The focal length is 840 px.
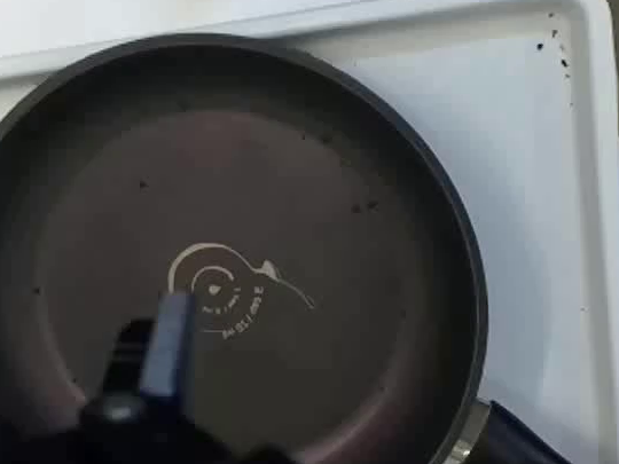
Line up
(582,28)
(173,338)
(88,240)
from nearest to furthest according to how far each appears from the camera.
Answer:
(173,338)
(582,28)
(88,240)

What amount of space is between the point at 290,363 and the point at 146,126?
17.0 cm

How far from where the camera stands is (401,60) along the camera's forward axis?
48.2 centimetres

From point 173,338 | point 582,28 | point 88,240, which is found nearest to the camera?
point 173,338

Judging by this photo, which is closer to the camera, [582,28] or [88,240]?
[582,28]

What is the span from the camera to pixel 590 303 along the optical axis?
49.4cm

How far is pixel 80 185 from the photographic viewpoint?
0.51 metres

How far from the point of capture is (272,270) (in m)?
0.51

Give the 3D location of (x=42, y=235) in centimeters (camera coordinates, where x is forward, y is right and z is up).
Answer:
(52.1, -16.8, -0.2)

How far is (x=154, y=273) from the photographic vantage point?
522 millimetres

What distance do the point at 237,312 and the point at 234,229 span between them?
0.05 m

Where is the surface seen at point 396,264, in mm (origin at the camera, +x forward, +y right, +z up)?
(499, 51, -19)

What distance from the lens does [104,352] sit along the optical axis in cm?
53.9

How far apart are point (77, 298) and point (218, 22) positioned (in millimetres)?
196

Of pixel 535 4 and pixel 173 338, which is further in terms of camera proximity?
pixel 535 4

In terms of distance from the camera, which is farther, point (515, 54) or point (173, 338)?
point (515, 54)

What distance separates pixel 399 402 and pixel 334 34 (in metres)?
0.22

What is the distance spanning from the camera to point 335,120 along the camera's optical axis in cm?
47.1

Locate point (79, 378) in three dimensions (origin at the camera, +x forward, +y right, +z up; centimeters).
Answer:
(54.5, -15.1, -9.6)

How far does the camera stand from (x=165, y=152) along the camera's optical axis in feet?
1.64

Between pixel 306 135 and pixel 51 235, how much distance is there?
0.575 feet

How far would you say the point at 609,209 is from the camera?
0.47m

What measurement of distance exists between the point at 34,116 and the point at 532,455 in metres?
0.33
